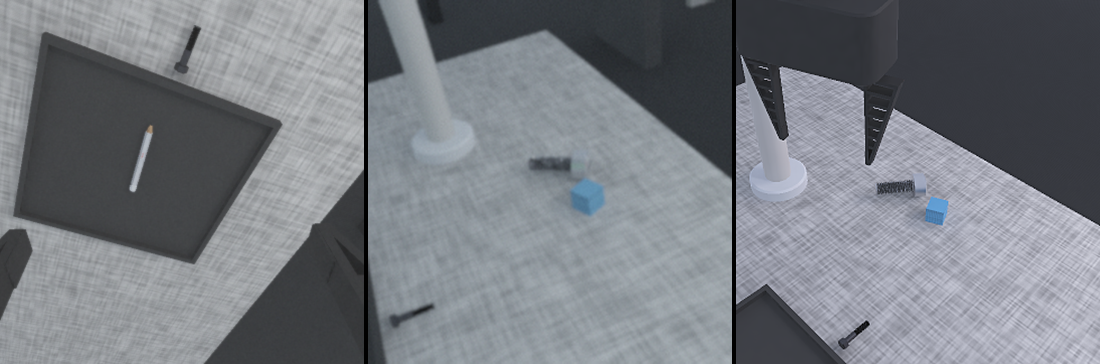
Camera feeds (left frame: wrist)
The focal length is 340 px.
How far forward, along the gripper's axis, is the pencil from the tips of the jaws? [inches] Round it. 11 inches
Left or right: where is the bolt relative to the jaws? Right
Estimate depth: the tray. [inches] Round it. 15 inches
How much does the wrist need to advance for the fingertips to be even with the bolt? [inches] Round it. 11 inches
